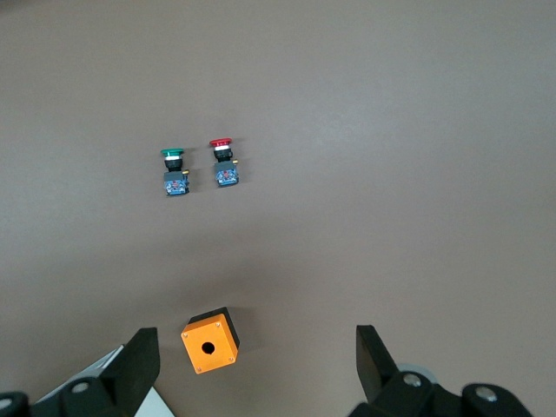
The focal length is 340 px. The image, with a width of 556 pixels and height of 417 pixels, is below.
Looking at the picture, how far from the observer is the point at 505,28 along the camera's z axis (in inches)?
21.89

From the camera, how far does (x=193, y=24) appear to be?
1.842ft

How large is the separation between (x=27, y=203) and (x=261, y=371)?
527 mm

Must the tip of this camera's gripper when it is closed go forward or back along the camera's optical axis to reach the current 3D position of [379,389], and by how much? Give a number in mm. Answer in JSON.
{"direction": "back", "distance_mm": 48}

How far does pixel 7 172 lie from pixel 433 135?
755 millimetres

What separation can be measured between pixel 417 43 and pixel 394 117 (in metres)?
0.126

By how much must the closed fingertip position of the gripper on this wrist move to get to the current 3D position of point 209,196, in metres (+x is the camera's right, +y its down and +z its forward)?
(-0.113, -0.083, 0.433)

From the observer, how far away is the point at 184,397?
25.27 inches

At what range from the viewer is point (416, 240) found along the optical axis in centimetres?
60.3

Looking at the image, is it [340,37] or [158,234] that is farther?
[158,234]

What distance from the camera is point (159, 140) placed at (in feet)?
1.920

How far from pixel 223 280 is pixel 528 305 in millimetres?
564

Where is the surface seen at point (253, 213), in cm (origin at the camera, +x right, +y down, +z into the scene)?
(-4.8, 0.6, 60.0)

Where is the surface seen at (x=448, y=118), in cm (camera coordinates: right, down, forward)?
(29.1, -15.8, 57.6)

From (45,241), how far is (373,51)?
67.2cm

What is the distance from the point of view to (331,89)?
1.879ft

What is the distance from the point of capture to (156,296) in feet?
2.029

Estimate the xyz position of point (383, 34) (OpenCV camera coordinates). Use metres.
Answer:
(0.174, -0.295, 0.560)

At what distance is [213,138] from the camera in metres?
0.585

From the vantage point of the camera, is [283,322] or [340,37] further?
[283,322]

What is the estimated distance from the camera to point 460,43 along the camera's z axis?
0.560 meters

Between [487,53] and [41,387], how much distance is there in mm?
1013

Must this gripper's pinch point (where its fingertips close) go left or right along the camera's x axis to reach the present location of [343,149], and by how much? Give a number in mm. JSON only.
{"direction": "right", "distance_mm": 121}

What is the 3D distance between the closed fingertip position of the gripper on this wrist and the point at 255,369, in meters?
0.532
